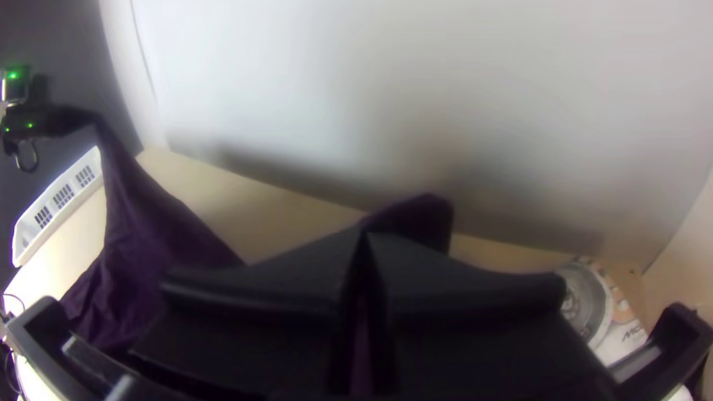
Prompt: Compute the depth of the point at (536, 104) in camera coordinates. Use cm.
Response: The depth is 40.1 cm.

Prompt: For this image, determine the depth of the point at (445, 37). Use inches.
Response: Estimated at 15.6 in.

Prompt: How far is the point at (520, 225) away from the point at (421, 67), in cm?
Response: approx 40.7 cm

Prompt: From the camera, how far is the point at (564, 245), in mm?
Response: 558 mm.

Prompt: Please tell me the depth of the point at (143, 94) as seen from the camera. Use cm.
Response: About 104.7 cm.

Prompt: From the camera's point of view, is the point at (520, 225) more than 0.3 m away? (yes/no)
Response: yes

